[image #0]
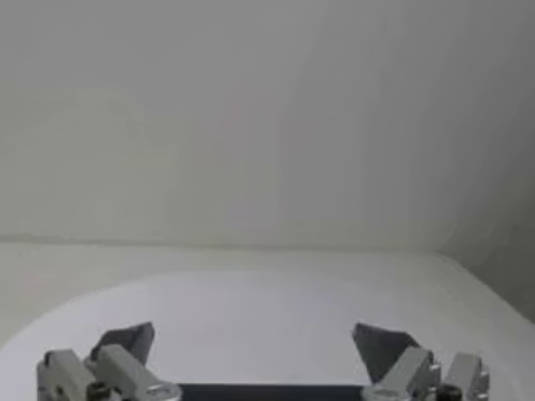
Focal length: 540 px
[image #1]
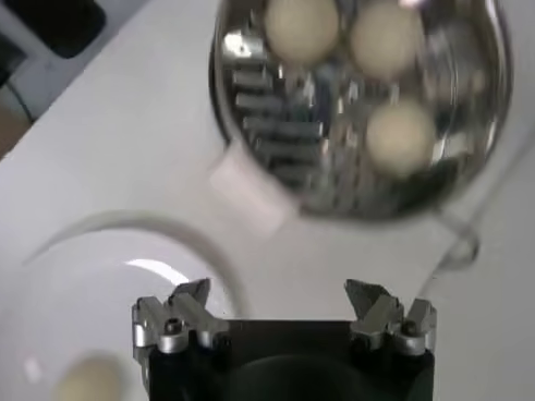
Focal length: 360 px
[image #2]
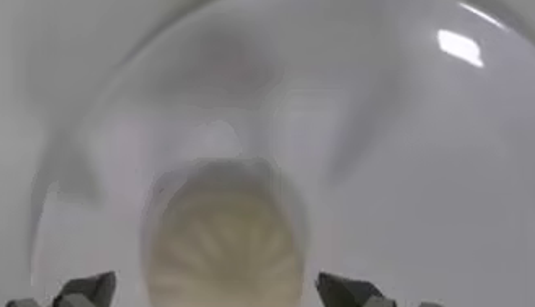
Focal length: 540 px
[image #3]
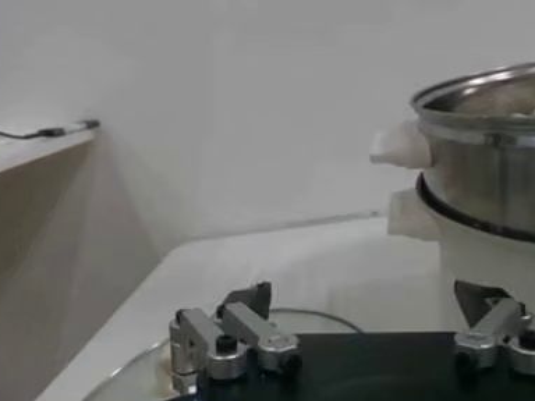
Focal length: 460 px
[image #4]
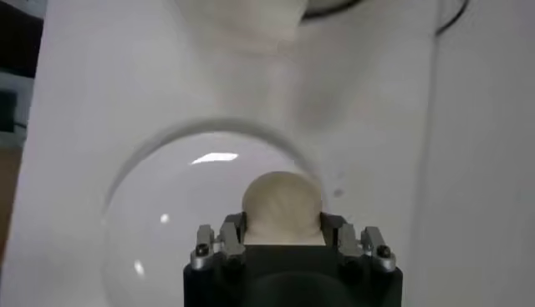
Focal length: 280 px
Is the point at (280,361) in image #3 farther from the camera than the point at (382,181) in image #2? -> No
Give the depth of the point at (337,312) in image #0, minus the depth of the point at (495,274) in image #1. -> -0.168 meters
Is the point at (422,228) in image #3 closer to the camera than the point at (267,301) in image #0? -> Yes
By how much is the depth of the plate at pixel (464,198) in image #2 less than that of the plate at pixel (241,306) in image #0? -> 0.131 meters
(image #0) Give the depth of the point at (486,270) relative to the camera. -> 0.682 meters
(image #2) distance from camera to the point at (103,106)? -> 0.256 meters
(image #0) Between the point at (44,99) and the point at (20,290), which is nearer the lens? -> The point at (20,290)
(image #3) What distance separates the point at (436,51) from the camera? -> 0.629 meters
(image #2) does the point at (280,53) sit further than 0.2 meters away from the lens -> Yes
